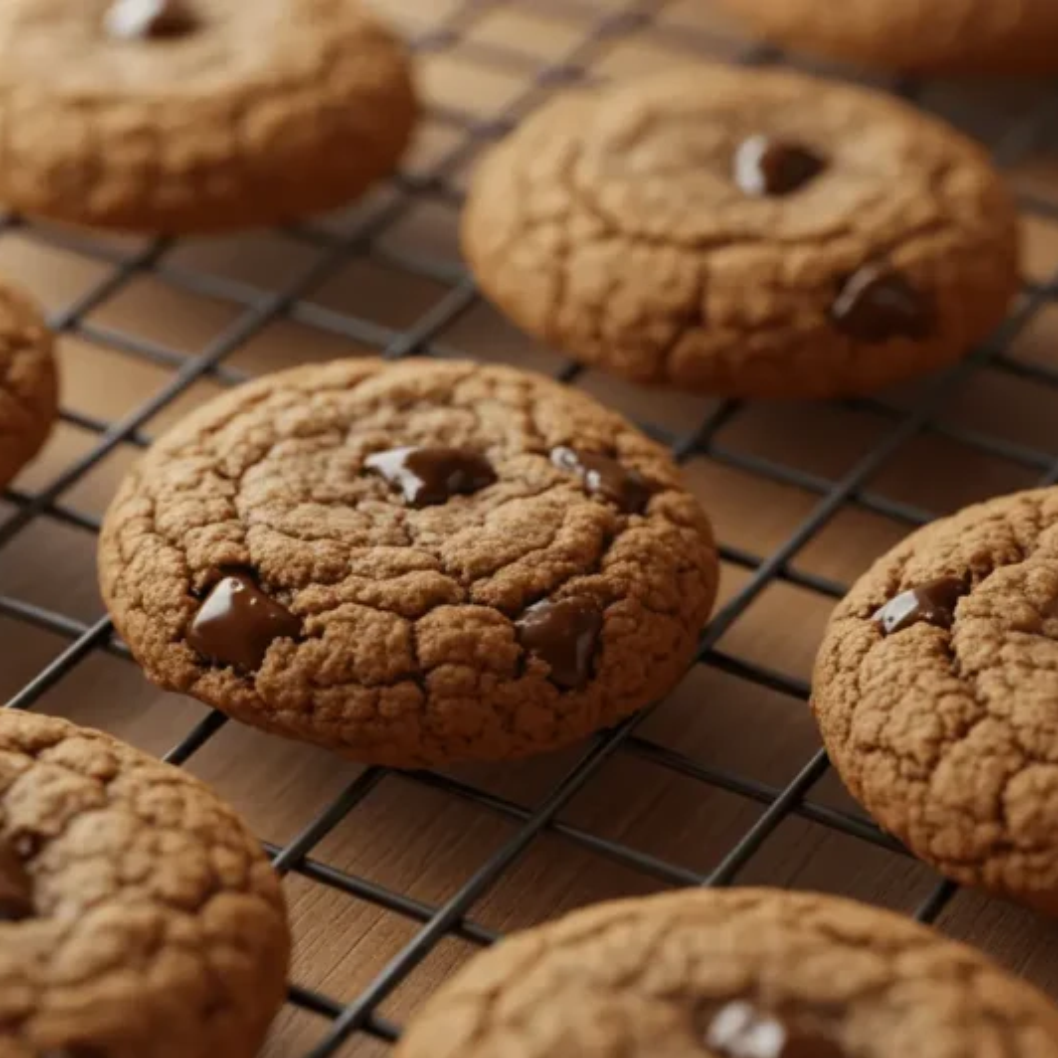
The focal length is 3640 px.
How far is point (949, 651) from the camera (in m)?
0.422
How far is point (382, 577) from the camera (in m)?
0.430
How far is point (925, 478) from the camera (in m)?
0.499
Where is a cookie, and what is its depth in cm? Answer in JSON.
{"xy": [410, 561], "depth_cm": 43.2}
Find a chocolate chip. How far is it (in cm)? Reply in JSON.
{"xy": [778, 1053], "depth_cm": 36.5}
